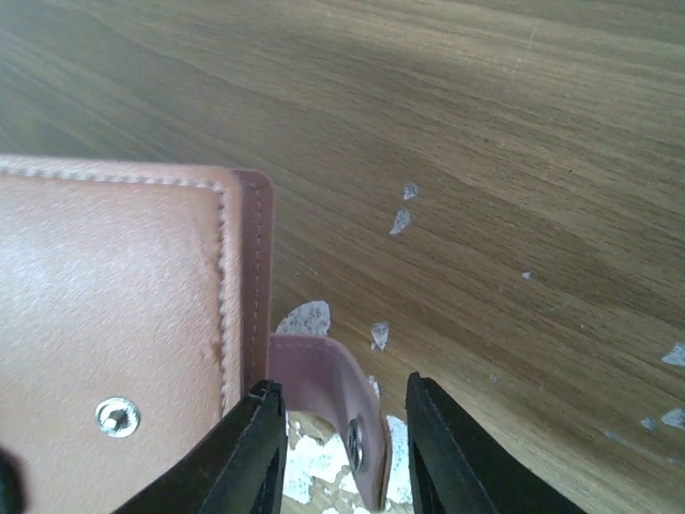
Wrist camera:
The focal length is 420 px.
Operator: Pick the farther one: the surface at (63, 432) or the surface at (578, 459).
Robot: The surface at (578, 459)
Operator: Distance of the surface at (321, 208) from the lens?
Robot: 6.3 in
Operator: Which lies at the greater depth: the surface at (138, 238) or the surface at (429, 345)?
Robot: The surface at (429, 345)
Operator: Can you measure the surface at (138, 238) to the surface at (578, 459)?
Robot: 4.8 in
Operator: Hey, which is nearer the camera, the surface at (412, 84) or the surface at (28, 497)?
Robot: The surface at (28, 497)
